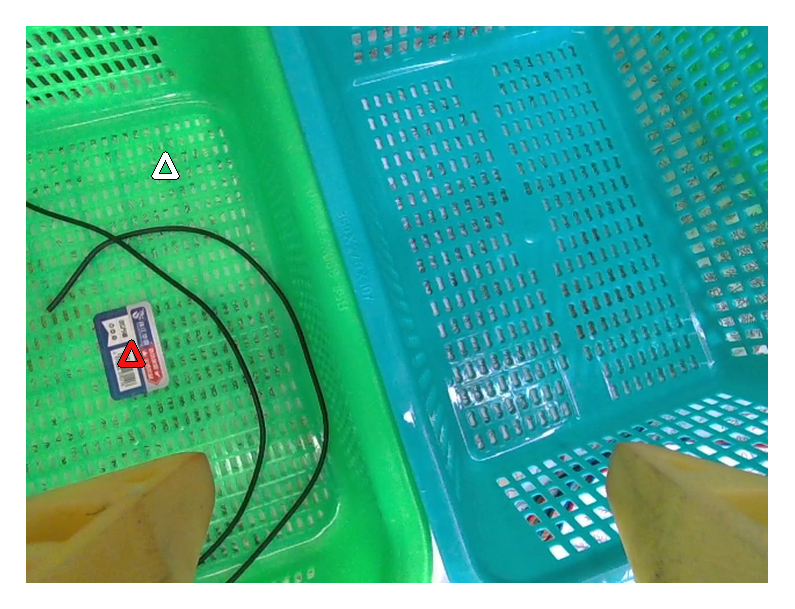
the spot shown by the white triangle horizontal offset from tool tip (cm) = 16 to the left
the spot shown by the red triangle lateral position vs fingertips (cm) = 17 to the left
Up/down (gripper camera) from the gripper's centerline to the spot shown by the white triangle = up
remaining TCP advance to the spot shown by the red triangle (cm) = 16
